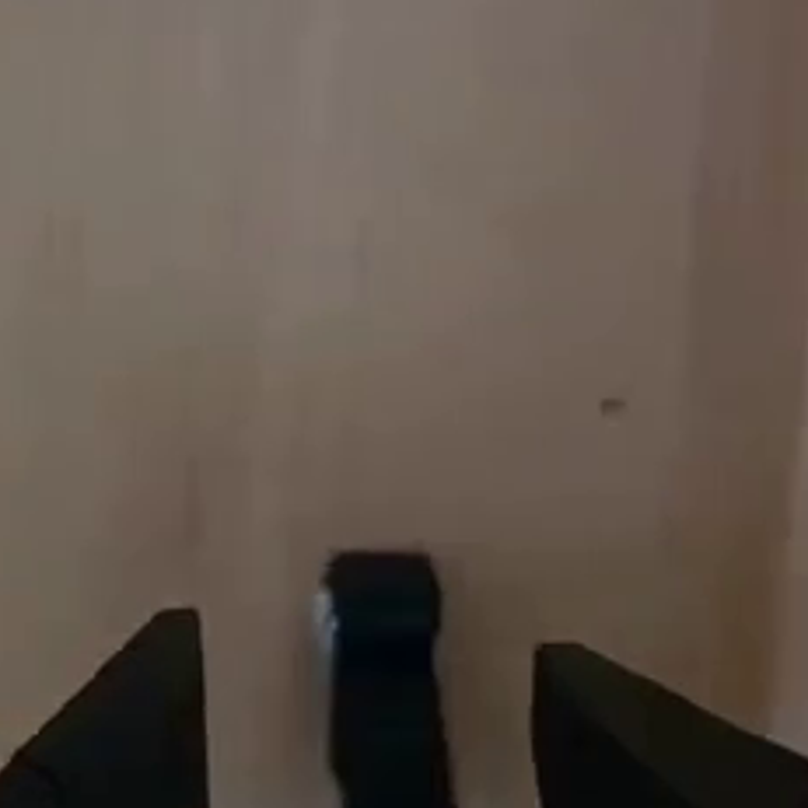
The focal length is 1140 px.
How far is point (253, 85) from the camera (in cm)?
12.1
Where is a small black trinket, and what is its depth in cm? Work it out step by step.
Position in the image: (390, 725)
Opposite edges: (325, 731), (447, 720)
Size in pixels = √((447 - 325)² + (731 - 720)²) = 122 px
Real size ≈ 1.3 cm
Distance = focal length × real size / size in pixels = 1140 × 1.3 / 122 = 12.1 cm
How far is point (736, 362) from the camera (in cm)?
12.5
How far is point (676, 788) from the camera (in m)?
0.076
